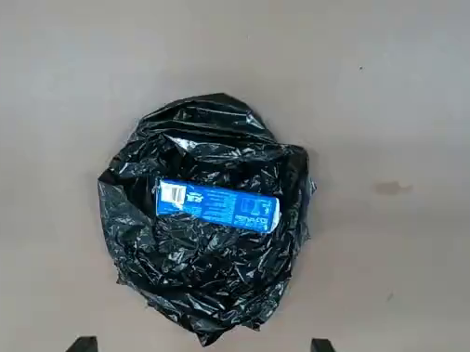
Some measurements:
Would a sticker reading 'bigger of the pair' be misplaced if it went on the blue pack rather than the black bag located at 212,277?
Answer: yes
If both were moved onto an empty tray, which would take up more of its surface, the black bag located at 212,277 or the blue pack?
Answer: the black bag
